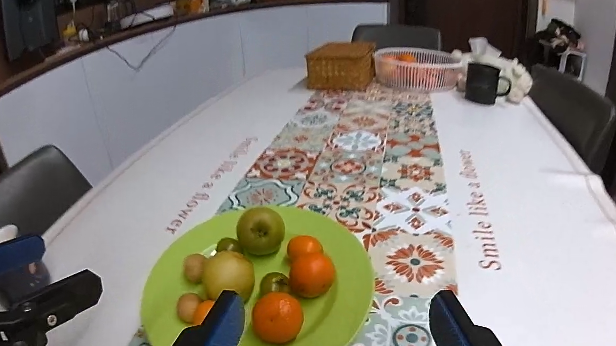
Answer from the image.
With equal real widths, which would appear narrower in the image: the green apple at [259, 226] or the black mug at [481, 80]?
the black mug
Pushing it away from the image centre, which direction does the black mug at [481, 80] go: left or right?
right
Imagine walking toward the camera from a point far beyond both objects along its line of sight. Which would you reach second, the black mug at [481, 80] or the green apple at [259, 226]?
the green apple
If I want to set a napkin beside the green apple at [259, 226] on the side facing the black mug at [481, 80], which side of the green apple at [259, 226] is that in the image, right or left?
right
